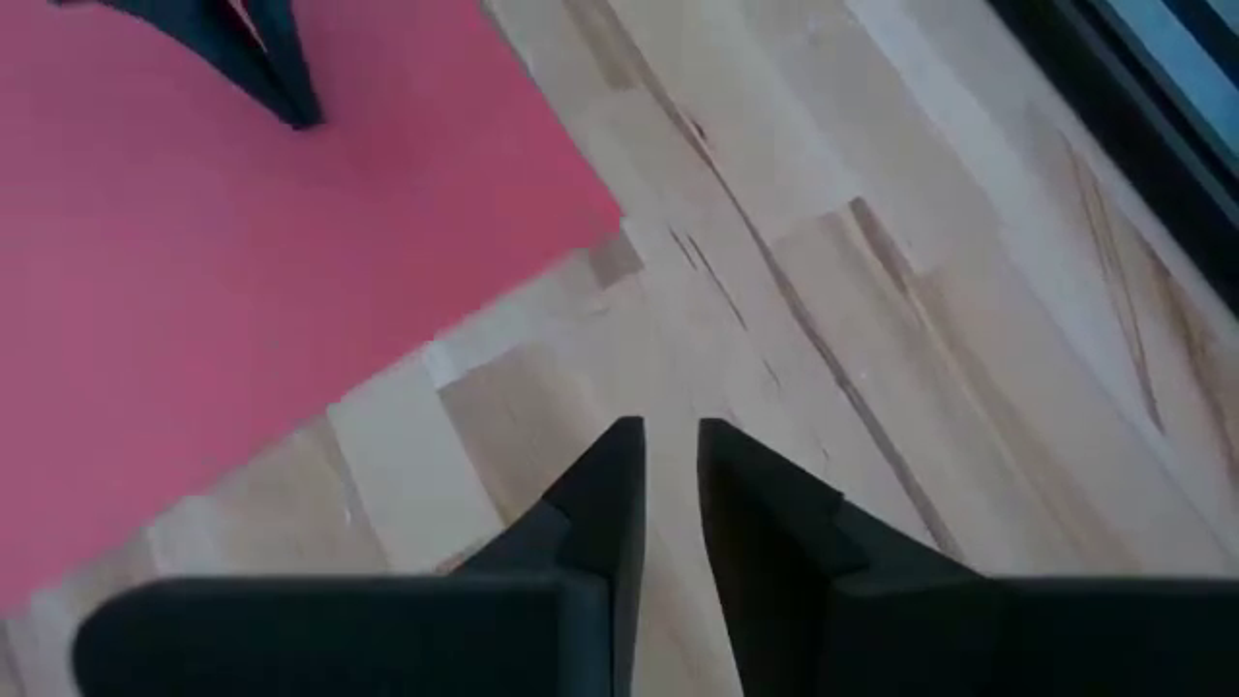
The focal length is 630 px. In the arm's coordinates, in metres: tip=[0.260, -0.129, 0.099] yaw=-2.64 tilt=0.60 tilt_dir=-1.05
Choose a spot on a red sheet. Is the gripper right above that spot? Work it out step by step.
Red sheet: at (239, 254)
Spot straight below the gripper: (650, 481)
Error right in the image ≈ -0.151 m
Error up in the image ≈ 0.080 m
Image right, in the arm's axes = (cos(yaw), sin(yaw)) = (cos(-2.64), sin(-2.64)) = (-0.877, -0.481)
Image up, in the arm's axes = (-sin(yaw), cos(yaw)) = (0.481, -0.877)
Move = error right · image right + error up · image up = -0.151 · (-0.877, -0.481) + 0.080 · (0.481, -0.877) = (0.171, 0.002) m
Goal = tip + move = (0.260, -0.129) + (0.171, 0.002) = (0.431, -0.127) m
Distance to move = √(0.171² + 0.002²) = 0.171 m
Lined up (within 0.02 m)? 0.171 ≥ 0.02, so no
